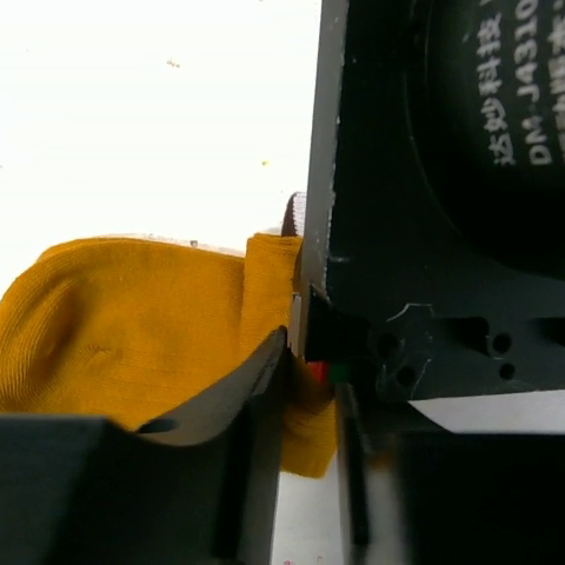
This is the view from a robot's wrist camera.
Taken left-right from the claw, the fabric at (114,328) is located 73 mm left.
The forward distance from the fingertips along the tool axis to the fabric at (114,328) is 13 mm.
